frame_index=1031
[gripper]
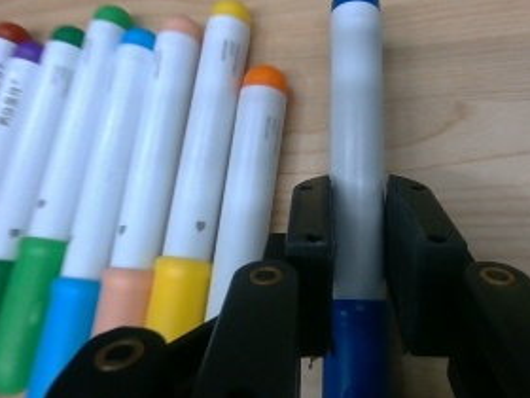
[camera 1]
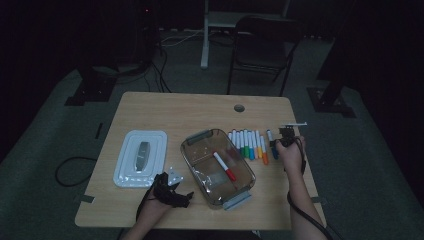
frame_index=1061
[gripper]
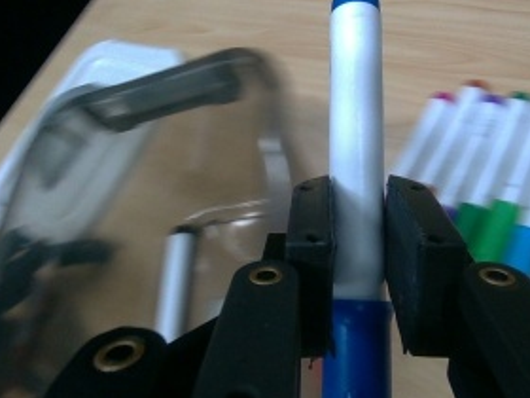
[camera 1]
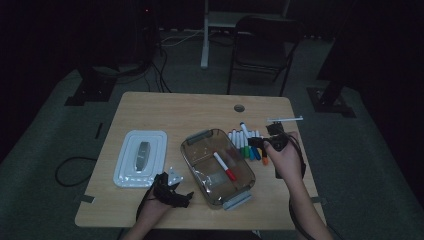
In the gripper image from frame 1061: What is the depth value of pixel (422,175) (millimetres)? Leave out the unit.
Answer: 257
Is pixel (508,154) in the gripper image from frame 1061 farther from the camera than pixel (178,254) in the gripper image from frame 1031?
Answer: Yes.
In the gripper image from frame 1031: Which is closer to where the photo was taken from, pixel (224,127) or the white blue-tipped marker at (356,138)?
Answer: white blue-tipped marker at (356,138)
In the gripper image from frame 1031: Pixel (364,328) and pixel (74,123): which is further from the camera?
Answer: pixel (74,123)
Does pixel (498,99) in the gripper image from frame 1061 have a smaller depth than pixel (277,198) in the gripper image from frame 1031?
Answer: No.
